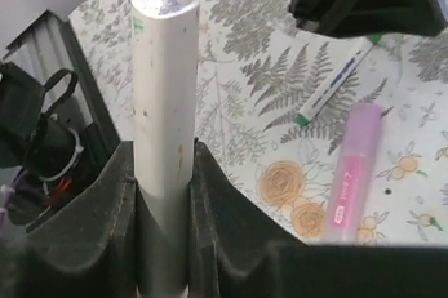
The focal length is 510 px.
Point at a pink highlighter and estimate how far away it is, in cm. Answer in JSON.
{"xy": [360, 141], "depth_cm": 37.5}
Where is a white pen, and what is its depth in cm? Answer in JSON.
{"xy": [165, 8], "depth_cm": 8.9}
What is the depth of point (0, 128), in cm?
48.1
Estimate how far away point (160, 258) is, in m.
0.111
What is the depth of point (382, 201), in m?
0.359
